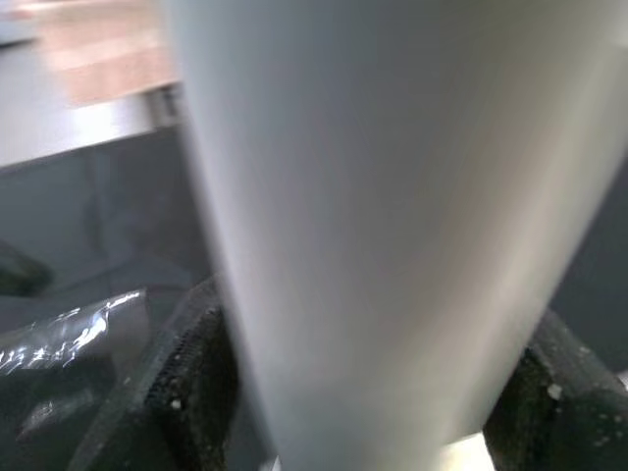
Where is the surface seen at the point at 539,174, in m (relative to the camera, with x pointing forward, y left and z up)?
(0.050, -0.028, 0.007)

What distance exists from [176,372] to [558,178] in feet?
0.201

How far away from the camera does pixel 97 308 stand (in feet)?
0.817

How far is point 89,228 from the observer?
303 mm

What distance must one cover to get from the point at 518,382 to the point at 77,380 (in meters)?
0.227

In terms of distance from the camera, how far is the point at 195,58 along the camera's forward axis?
0.158 ft

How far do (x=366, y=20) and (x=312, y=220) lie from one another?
0.025 m

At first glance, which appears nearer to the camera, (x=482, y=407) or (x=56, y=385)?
(x=482, y=407)

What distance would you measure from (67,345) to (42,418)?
0.135ft

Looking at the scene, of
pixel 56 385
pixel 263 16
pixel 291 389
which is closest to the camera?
pixel 263 16

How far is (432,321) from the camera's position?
0.061 m

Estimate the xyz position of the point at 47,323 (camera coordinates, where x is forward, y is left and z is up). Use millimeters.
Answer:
(241, 161, -55)

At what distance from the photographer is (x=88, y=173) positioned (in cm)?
35.5

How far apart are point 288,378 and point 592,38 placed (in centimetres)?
6.1

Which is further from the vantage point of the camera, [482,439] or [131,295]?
[131,295]

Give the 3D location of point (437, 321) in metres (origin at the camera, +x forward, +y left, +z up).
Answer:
(0.061, -0.019, -0.014)

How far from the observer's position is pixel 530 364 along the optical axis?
6.3 cm

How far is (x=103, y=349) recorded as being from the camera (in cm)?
22.8

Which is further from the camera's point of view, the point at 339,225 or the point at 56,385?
the point at 56,385

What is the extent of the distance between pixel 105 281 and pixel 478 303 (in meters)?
0.264

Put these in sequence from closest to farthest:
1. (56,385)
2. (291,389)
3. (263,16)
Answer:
(263,16) < (291,389) < (56,385)

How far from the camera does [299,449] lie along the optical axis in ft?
0.229

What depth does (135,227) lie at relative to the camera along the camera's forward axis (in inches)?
11.96
